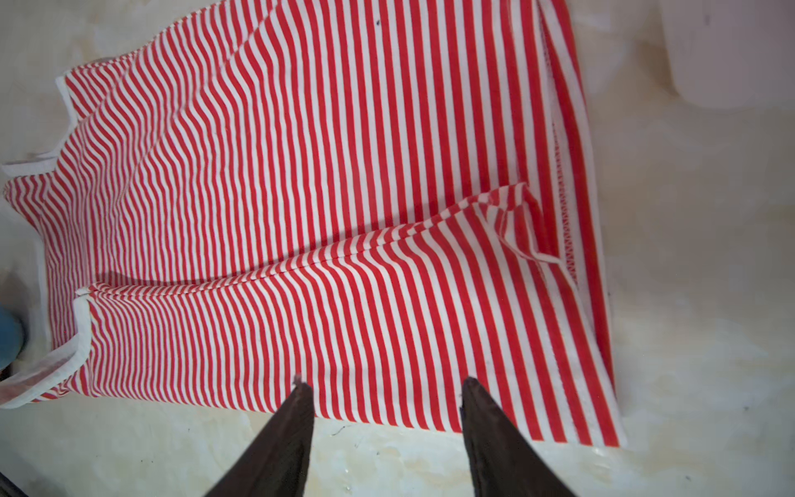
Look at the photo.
- How far in front of the tool tip does the striped cloth at (313, 201) sit along the gripper's axis, ignoring sideways offset?
[A] 0.121 meters [B] 0.175 meters [C] 0.084 meters
- A
- Find how much the striped cloth at (313, 201) is above or below the end effector axis, per the wrist camera.
[A] up 0.025 meters [B] down 0.025 meters
- A
- what sideways move puts the gripper in line with the striped cloth at (313, 201)?
[A] right 0.054 meters [B] left 0.054 meters
- B
